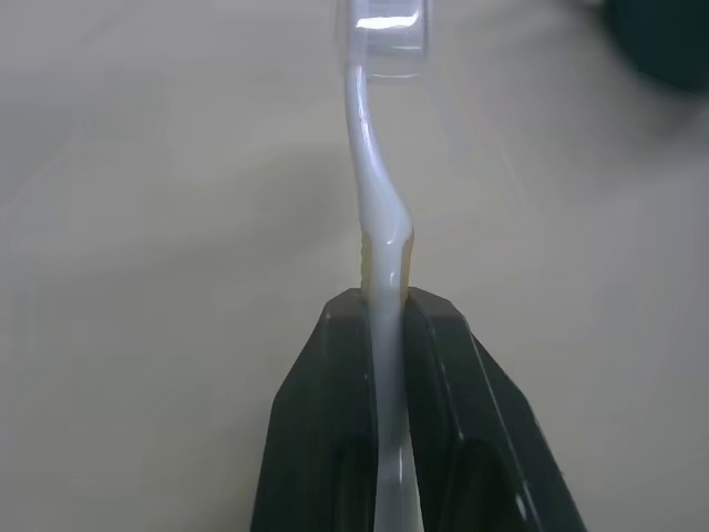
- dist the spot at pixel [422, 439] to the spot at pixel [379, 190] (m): 0.055
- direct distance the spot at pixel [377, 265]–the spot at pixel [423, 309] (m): 0.018
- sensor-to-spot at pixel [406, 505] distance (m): 0.081
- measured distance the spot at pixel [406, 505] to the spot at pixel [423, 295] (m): 0.039
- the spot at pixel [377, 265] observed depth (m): 0.092
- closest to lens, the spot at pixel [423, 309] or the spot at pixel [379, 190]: spot at pixel [423, 309]
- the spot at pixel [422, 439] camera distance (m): 0.066
